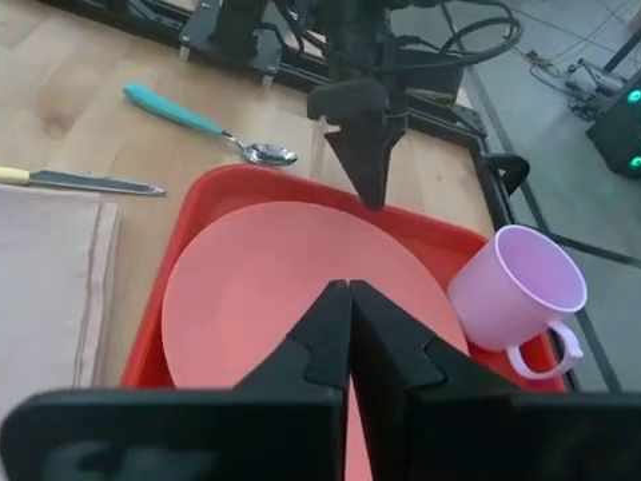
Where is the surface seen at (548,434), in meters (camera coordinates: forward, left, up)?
(0.035, -0.018, -0.016)

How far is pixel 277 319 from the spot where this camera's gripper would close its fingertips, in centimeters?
24.2

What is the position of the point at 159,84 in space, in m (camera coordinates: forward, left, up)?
(0.485, 0.183, 0.177)

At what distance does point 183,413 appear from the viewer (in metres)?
0.03

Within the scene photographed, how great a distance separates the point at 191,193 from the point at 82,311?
134 millimetres

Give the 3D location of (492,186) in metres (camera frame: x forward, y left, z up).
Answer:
(0.577, -0.224, 0.071)

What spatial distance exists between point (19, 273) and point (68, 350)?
69mm

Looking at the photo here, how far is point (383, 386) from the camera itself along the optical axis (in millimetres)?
76

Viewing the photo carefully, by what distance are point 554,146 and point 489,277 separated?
3099 mm

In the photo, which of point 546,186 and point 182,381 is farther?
point 546,186

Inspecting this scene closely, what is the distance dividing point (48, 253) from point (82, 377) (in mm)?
97

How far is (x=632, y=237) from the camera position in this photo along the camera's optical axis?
8.457 ft

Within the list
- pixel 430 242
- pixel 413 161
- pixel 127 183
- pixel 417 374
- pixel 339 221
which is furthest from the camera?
pixel 413 161

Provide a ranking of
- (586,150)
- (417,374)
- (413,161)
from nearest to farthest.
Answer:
(417,374), (413,161), (586,150)

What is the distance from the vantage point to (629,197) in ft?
9.54

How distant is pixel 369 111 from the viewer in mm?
343

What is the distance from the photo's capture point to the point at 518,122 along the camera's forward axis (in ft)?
10.02

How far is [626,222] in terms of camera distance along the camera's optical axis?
266.2 cm

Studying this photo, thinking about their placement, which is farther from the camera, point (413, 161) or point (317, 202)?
point (413, 161)

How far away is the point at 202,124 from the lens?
0.45 m

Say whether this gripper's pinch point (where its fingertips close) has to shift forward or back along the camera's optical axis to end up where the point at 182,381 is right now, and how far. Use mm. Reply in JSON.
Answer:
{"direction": "forward", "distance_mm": 163}

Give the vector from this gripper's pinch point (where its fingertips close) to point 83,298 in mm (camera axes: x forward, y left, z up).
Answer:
(182, 170, -22)

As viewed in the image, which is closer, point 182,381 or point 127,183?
point 182,381

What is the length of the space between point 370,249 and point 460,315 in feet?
0.33

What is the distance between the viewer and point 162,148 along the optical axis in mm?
424

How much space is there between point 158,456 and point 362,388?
6.0 centimetres

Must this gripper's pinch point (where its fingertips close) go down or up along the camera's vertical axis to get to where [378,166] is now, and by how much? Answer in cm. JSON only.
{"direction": "up", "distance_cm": 8.1}
